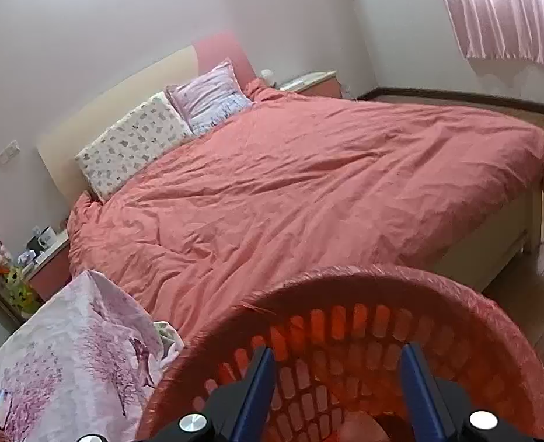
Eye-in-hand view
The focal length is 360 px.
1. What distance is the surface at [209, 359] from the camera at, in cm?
~27.5 cm
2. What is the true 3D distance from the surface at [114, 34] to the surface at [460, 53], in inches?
~89.7 in
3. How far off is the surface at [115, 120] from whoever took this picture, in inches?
~79.6 in
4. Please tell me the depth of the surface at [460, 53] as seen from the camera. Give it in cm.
~204.3 cm
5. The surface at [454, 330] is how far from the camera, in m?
~0.207 m
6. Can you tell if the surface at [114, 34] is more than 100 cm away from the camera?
Yes
